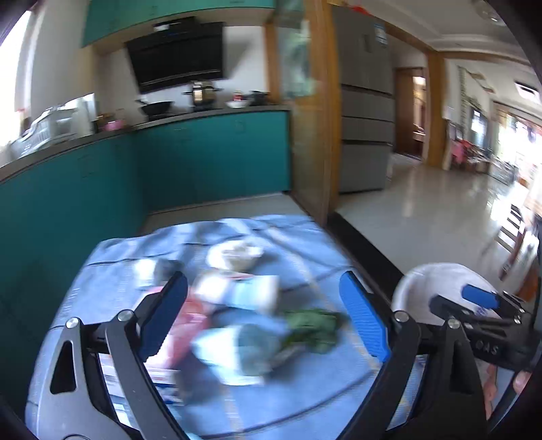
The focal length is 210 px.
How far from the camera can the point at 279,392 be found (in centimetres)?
15.2

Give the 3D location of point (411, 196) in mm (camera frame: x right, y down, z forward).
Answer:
(1549, -225, 1764)

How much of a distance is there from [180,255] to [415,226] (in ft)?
5.29

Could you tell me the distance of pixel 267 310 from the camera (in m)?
0.21

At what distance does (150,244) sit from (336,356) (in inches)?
15.32

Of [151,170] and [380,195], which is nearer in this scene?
[151,170]

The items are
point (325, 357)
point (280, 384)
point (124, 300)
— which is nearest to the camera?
point (280, 384)

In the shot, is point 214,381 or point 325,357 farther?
point 325,357

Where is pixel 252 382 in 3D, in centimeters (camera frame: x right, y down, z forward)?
(-0.9, 14.5, 14.1)

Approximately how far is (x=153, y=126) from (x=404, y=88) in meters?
4.96

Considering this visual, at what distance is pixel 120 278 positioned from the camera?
305 millimetres

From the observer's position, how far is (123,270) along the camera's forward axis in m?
0.32

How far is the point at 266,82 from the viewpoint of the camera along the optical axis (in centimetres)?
182.1

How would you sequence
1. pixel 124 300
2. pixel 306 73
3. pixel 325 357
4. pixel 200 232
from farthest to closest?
pixel 306 73 > pixel 200 232 > pixel 124 300 > pixel 325 357

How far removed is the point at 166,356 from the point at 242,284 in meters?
0.12

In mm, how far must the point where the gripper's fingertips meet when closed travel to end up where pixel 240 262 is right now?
181

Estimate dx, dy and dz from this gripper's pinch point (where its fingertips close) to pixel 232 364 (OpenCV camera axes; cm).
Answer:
(-2.5, 8.7, 1.1)

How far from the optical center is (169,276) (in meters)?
0.27

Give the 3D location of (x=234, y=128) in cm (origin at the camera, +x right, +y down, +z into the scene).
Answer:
(-22.2, -69.8, 151.4)

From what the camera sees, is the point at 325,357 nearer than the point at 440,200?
Yes

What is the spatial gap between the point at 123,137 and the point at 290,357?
1619 millimetres

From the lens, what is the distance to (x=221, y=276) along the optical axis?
243 mm

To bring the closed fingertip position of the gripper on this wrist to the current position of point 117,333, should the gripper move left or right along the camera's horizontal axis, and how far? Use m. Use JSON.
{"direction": "left", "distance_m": 0.050}

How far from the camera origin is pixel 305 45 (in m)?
1.01

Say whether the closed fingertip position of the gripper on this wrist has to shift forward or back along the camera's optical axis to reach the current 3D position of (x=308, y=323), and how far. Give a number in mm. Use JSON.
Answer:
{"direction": "forward", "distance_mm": 71}

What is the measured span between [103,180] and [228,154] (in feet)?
3.19

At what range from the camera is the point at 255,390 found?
0.508 ft
